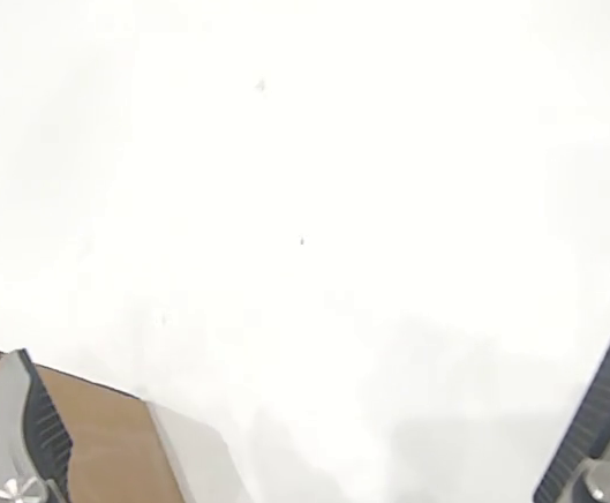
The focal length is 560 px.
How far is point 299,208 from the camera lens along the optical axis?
0.265 meters

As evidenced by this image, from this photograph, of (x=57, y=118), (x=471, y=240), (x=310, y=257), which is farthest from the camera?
(x=57, y=118)

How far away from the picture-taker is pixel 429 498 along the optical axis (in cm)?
18.5

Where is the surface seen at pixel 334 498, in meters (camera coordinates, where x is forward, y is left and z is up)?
(0.196, -0.014, -0.092)

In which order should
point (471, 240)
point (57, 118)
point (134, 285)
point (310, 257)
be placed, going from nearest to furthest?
point (471, 240)
point (310, 257)
point (134, 285)
point (57, 118)

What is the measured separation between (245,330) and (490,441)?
11.2 cm

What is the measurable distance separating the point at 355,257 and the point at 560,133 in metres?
0.096

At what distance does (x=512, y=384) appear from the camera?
193 mm

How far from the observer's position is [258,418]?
22.3 cm

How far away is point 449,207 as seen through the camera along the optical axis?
235mm

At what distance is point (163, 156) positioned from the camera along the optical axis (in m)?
0.319

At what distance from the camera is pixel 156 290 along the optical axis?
0.906 ft

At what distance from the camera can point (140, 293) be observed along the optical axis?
0.279 meters

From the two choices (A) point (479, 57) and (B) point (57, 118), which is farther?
(B) point (57, 118)

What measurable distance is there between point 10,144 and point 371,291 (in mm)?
295

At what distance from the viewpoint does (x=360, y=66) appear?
29.2 cm

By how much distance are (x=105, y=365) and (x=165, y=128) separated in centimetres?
14.3

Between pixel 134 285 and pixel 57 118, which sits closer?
pixel 134 285

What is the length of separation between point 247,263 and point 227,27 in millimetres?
167

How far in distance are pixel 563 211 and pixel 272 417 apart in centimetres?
13.9

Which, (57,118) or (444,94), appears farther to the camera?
(57,118)

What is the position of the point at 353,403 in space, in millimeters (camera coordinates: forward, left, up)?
(211, -22, -59)

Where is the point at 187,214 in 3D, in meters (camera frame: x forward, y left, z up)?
(0.292, 0.058, 0.019)
